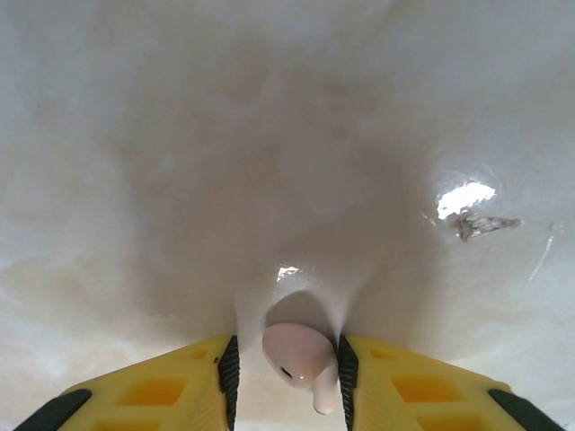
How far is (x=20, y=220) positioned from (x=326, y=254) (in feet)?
0.235

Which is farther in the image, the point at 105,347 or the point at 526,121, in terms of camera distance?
the point at 105,347

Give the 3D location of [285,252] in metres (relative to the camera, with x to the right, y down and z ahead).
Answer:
(-0.001, 0.007, 0.079)

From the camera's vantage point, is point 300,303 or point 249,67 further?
point 300,303

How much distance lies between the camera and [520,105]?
0.061 meters

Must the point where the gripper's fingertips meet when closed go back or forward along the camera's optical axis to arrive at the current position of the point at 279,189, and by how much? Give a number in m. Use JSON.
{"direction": "back", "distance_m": 0.021}

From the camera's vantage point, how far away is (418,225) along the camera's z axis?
7.3cm

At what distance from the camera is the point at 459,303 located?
8.1cm

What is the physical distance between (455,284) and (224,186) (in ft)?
0.181

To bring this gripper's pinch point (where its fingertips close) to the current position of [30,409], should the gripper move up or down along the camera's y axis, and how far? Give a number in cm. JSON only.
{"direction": "down", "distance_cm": 2.8}

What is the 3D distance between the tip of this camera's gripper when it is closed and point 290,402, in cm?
2.1

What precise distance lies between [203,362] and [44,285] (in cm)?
5.0

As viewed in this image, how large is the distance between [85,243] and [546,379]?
119 mm

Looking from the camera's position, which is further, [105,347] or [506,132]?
[105,347]

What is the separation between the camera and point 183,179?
0.240ft

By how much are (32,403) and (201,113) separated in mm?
116

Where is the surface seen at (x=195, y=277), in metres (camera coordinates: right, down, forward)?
(-0.022, 0.014, 0.085)

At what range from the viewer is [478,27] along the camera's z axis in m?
0.056

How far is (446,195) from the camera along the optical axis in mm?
69

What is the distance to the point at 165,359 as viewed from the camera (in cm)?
7.5

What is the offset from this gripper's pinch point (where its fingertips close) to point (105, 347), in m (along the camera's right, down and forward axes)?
(-0.052, 0.001, 0.006)

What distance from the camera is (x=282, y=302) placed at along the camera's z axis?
0.281 feet

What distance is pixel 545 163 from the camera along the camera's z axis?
0.065m

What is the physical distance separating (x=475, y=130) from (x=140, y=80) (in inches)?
2.44

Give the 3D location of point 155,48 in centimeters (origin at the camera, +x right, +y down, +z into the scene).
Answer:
(-2.3, -3.0, 6.2)
